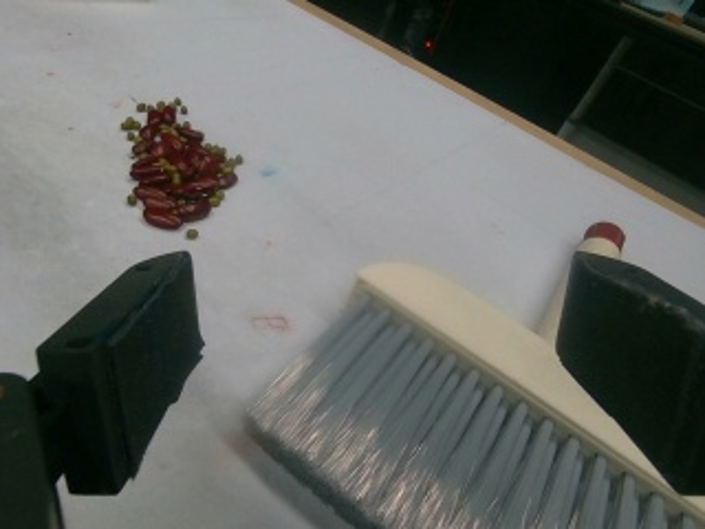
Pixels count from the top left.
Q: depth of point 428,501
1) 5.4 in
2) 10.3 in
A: 1
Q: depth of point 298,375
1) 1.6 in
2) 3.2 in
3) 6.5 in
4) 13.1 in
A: 3
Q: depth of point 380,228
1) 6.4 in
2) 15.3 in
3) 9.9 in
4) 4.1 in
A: 3
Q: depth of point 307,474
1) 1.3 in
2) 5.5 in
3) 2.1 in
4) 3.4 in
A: 2
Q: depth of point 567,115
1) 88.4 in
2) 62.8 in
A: 2
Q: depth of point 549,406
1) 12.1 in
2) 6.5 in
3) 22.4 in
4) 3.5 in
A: 2
